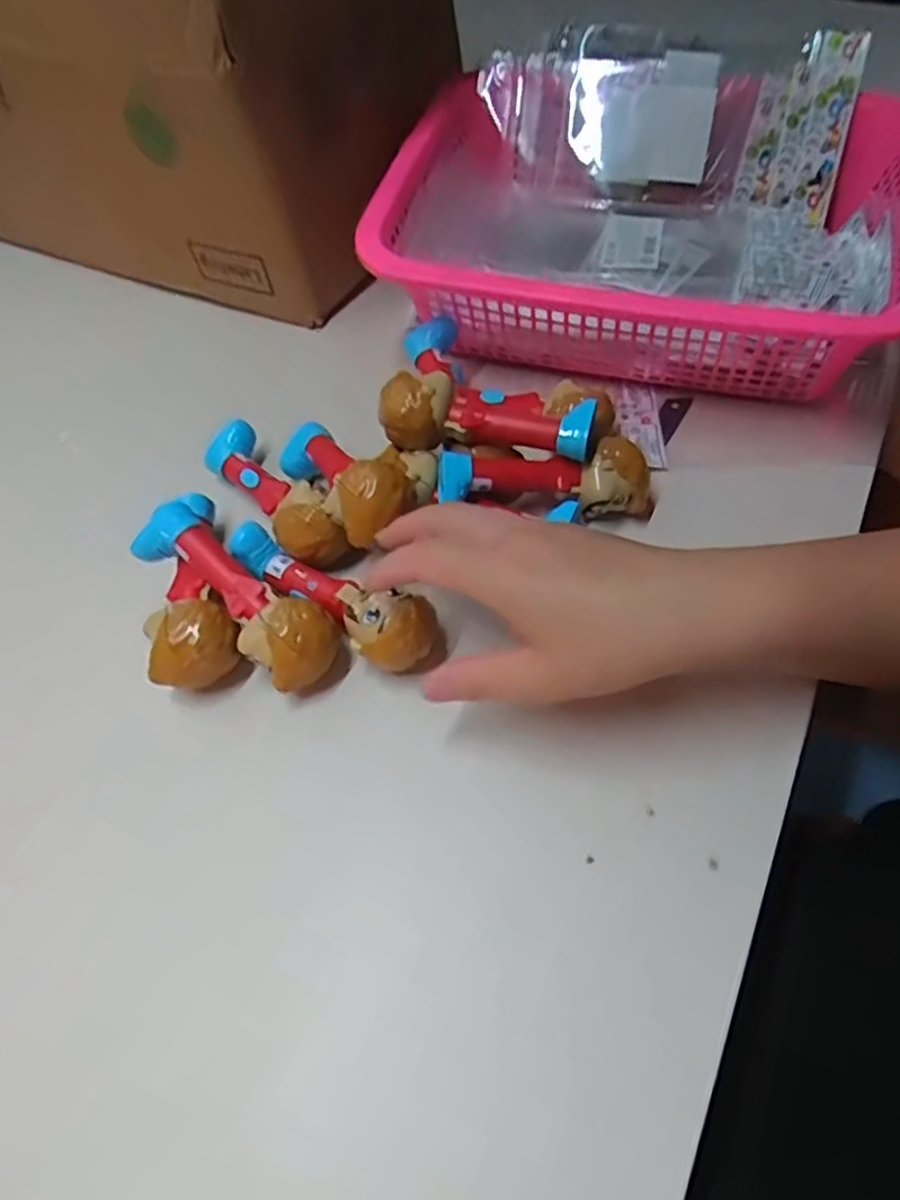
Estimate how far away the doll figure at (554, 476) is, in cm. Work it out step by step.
Edge pixels: (436, 473), (649, 479)
Physical size ≈ 12.6 cm
Size in pixels = √((649 - 436)² + (479 - 473)²) = 213 px
Focal length ≈ 720 px
Depth = focal length × physical size / size in pixels = 720 × 12.6 / 213 = 42.6 cm
